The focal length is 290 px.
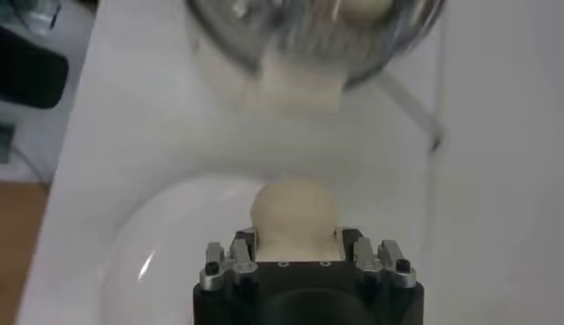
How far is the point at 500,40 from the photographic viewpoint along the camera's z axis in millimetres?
620

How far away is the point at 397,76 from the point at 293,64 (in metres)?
0.347

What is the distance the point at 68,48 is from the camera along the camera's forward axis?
0.840m

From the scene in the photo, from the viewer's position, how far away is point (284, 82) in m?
0.271

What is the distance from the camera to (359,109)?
1.676 feet

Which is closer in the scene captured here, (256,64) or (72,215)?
(256,64)

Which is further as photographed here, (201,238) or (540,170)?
(540,170)

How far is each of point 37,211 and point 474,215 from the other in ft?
4.160

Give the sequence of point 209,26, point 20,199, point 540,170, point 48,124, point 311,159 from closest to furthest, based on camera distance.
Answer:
point 209,26 < point 311,159 < point 540,170 < point 48,124 < point 20,199

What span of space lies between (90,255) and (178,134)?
0.651 feet

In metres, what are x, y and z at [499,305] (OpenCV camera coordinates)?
(0.409, 0.260, 0.546)

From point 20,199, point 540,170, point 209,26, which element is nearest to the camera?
point 209,26

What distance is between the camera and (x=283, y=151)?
46.6 cm

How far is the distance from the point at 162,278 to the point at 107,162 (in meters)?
0.176

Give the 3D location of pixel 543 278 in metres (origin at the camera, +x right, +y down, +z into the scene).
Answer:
(0.524, 0.223, 0.582)

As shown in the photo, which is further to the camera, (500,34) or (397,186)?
(500,34)

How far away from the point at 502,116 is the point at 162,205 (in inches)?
26.52

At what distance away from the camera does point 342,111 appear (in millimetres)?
502

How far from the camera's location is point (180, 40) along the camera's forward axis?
441 millimetres

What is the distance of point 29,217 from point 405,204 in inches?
45.77

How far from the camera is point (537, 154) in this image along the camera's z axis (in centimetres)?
61.3

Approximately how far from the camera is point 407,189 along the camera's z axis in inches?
20.44

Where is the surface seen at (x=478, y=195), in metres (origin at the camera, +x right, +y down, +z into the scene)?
(0.377, 0.053, 0.560)
